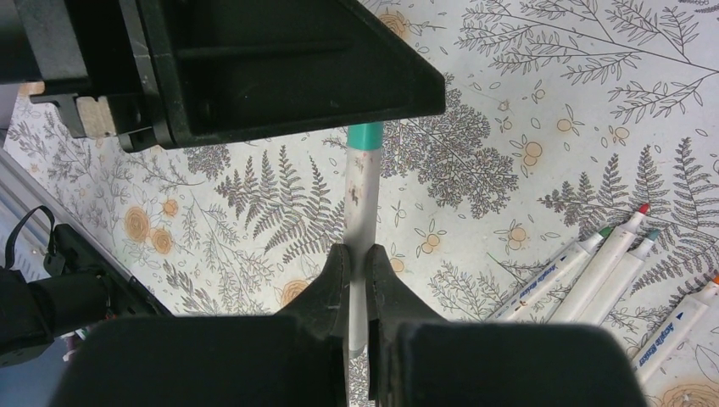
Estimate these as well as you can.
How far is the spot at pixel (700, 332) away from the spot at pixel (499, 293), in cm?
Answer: Around 11.8 cm.
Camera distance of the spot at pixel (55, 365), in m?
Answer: About 0.462 m from the camera.
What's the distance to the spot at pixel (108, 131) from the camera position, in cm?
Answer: That's 8.1 cm.
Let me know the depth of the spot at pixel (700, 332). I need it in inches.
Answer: Somewhere near 8.9 in.
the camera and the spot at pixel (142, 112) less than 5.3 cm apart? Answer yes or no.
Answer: No
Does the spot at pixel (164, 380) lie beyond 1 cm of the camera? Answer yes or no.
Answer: Yes
